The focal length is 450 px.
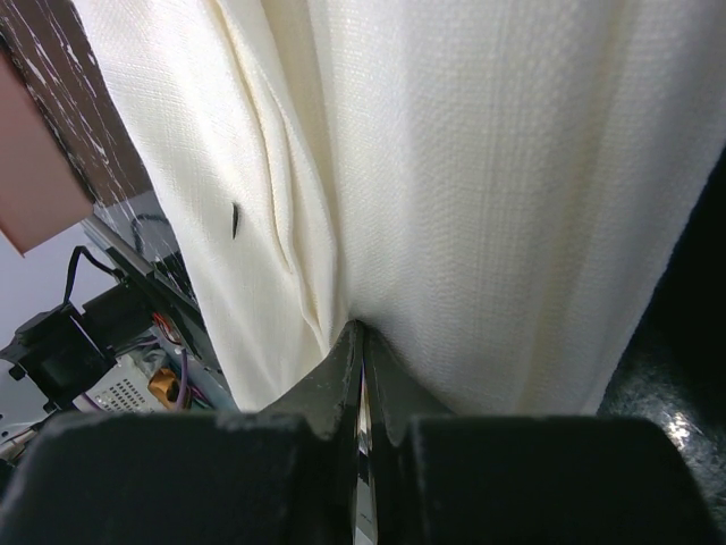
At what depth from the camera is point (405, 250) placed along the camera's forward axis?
0.096 m

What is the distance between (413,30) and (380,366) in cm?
7.0

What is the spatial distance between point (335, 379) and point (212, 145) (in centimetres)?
8.3

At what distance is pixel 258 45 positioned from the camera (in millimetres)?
88

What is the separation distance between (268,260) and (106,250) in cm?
51.7

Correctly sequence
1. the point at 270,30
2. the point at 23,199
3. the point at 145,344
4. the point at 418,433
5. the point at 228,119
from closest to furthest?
the point at 418,433
the point at 270,30
the point at 228,119
the point at 23,199
the point at 145,344

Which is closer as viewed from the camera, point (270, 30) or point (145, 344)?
point (270, 30)

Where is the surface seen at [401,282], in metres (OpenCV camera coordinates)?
(0.008, 0.001, 0.104)

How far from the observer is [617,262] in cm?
6.5

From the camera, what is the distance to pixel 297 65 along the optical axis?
0.298 feet

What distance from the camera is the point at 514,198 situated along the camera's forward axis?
6.6cm

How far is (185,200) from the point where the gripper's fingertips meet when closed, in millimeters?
75

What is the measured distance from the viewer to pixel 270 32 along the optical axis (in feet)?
0.288

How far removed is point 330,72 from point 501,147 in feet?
0.139

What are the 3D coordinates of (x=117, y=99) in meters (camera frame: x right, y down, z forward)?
(-0.076, -0.054, 0.134)

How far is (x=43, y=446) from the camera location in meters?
0.033

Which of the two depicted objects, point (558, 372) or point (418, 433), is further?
point (558, 372)

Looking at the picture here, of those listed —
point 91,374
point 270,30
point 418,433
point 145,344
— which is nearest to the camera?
point 418,433

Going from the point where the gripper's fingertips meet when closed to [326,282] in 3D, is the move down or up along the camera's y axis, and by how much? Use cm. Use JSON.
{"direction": "up", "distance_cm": 1.8}

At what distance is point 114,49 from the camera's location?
12.3cm

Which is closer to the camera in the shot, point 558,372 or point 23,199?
point 558,372

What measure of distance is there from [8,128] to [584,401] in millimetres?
487

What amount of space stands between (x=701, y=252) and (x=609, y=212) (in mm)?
15

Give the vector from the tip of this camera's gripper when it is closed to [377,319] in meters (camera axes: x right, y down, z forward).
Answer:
(0.004, -0.007, -0.022)

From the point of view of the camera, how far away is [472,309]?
0.280 feet

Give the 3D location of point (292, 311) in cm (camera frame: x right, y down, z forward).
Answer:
(-2.8, 1.2, 16.2)

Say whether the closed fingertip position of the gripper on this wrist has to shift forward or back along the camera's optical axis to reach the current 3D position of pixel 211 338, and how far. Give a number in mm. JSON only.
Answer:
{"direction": "forward", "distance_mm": 48}
